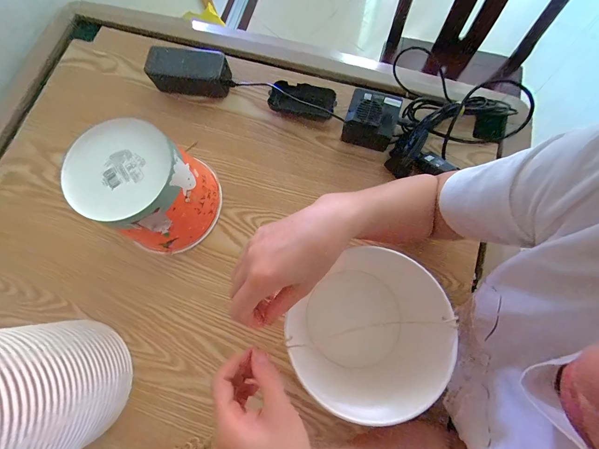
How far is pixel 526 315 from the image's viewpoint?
0.826ft

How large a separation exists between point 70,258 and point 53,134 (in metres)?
0.227

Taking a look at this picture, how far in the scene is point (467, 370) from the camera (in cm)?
33.6

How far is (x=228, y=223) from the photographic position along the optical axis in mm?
442

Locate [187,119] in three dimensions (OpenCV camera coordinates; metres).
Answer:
(-0.195, -0.182, 0.486)

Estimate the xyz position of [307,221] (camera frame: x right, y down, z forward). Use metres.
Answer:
(0.007, -0.002, 0.237)

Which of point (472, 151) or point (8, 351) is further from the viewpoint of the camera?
point (472, 151)

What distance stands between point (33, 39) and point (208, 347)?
2.305ft

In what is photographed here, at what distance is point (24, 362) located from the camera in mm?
313

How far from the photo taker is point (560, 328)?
22.6 cm

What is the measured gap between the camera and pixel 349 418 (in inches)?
10.12

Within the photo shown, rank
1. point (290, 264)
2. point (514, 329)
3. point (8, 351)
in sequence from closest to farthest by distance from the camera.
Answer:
point (290, 264) → point (514, 329) → point (8, 351)

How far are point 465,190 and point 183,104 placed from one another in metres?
0.459

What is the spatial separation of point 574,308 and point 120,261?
1.737 ft

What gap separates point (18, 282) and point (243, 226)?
343 mm

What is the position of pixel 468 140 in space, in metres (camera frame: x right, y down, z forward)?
(0.271, -0.134, 0.451)

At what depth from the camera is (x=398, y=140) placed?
0.454 metres

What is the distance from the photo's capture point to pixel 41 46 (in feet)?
1.876

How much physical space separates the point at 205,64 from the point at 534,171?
0.475 meters

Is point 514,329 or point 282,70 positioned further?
point 282,70

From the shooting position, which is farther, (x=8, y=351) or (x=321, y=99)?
(x=321, y=99)

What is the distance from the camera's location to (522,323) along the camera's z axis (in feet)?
0.845

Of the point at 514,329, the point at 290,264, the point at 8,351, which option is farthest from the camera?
the point at 8,351
